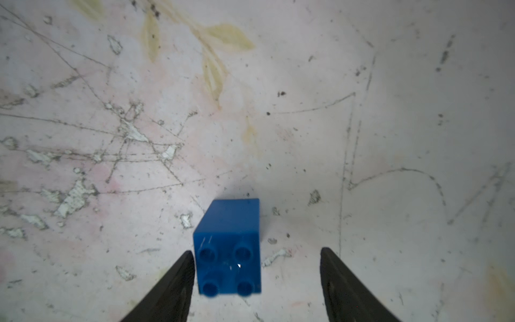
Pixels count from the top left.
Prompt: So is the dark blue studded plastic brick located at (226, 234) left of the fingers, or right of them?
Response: left

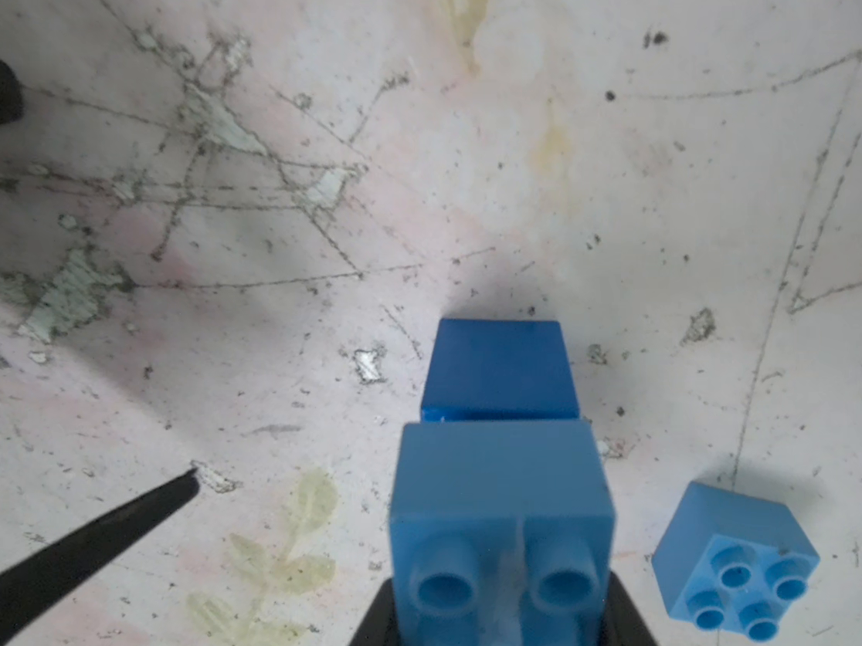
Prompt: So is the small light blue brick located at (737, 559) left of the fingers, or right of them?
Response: right

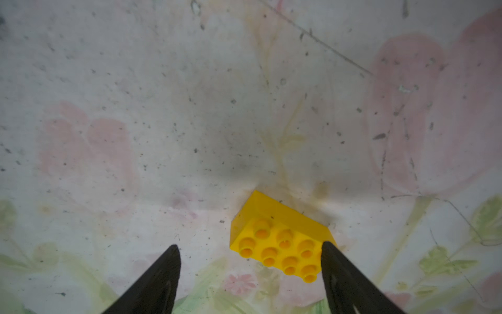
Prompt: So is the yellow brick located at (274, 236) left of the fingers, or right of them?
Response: right

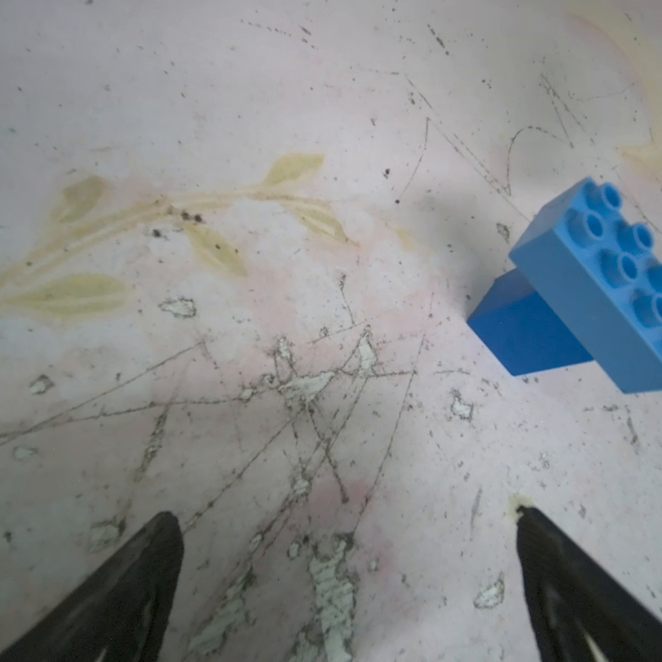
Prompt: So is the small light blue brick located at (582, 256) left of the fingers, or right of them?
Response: right

